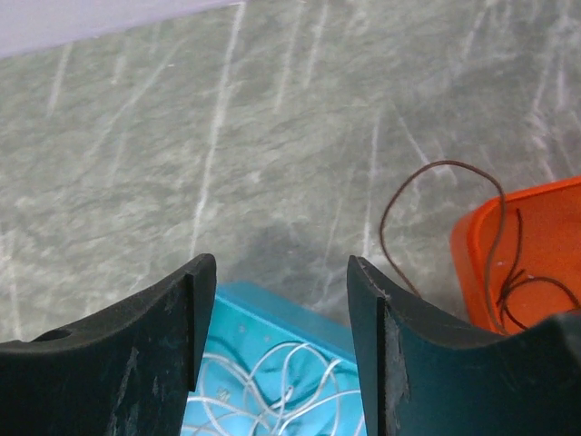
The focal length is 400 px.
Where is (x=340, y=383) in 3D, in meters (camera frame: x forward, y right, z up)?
(0.234, 0.030, -0.099)

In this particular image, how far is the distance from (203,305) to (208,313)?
1.0 centimetres

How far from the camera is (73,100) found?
1.027 ft

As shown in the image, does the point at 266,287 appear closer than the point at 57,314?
Yes

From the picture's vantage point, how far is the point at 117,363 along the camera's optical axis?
6.7 centimetres

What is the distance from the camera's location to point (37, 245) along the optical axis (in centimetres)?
30.7

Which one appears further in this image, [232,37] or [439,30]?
[232,37]

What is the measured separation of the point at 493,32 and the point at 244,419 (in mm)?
289

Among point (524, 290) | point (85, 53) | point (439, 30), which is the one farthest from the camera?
point (85, 53)

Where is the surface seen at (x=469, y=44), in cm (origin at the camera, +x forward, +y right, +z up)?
(24.5, 11.3, 10.9)

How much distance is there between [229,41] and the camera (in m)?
0.286

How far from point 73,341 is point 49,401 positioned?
1.6 centimetres

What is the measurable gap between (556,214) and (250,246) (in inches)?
7.32

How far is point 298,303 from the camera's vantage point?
25.4 cm

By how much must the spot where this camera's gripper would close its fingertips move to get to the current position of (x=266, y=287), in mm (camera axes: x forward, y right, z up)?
(111, -12, -28)

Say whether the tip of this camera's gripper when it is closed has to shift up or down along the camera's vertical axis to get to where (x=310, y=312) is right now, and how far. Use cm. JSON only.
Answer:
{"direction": "down", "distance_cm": 4.1}

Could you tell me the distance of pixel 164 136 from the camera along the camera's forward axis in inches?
11.41

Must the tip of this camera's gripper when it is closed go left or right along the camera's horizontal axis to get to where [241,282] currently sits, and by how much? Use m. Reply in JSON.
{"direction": "left", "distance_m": 0.029}

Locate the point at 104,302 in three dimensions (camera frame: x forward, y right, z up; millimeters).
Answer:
(287, -135, -62)

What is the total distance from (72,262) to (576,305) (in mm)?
334

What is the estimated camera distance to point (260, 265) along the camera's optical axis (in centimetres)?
26.3

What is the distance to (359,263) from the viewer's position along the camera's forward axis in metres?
0.128

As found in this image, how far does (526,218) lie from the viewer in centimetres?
22.5

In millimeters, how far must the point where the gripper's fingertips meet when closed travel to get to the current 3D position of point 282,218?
114

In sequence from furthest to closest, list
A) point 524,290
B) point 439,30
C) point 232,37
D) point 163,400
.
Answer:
point 232,37
point 439,30
point 524,290
point 163,400

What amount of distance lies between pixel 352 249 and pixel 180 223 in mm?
122

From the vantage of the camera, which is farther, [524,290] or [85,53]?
[85,53]
